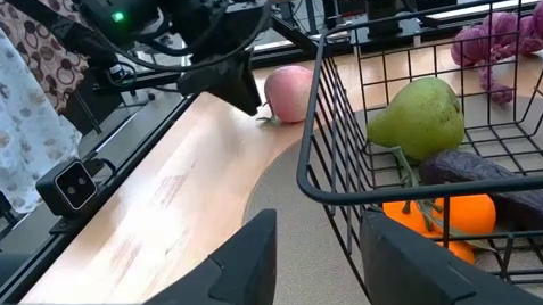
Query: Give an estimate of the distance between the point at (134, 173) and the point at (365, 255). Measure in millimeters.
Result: 449
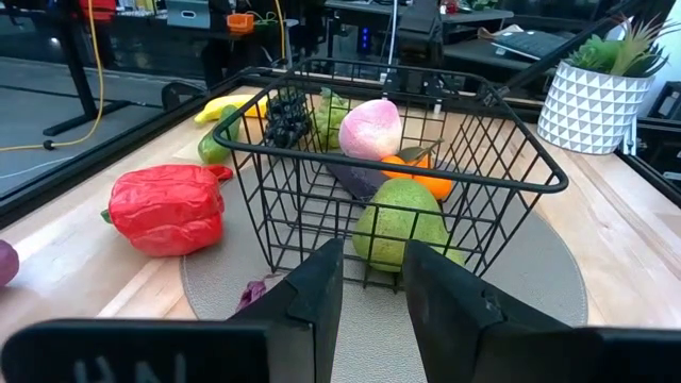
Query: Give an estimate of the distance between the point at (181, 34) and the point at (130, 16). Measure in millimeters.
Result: 336
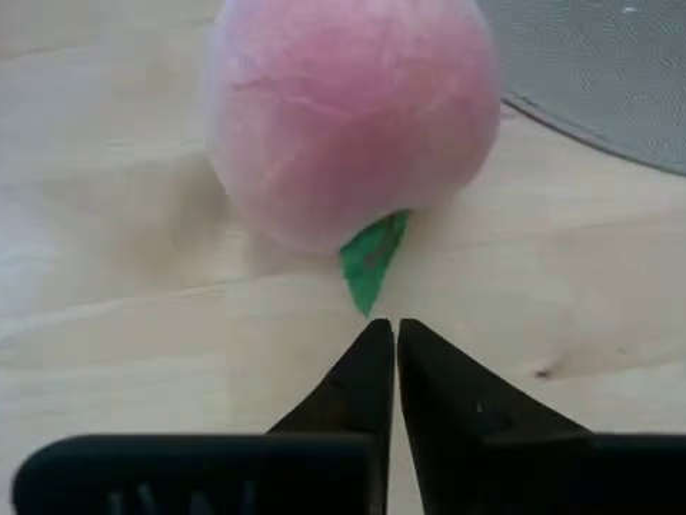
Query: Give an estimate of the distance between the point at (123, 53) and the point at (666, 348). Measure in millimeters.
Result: 227
